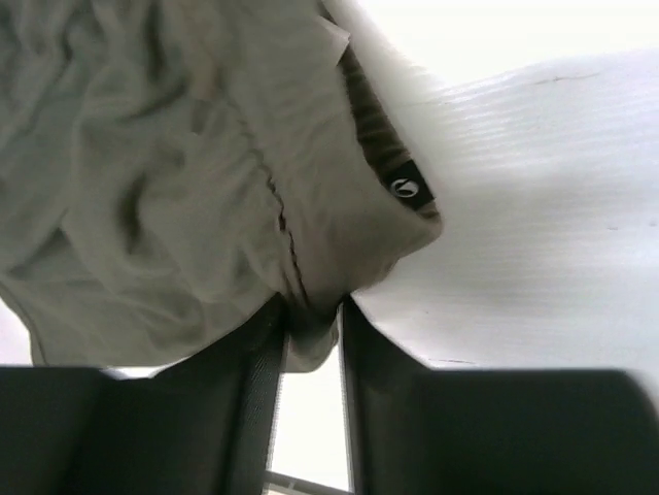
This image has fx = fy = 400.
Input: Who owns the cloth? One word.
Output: Unknown
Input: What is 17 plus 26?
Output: 17 plus 26 is 43.
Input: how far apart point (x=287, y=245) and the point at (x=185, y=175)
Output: 0.064 m
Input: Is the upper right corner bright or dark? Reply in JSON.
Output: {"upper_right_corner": "bright"}
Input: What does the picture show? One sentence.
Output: A dark two-fingered gripper is at a crumpled grey-brown piece of fabric lying on a pale surface.
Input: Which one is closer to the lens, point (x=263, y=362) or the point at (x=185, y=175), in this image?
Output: Point (x=263, y=362)
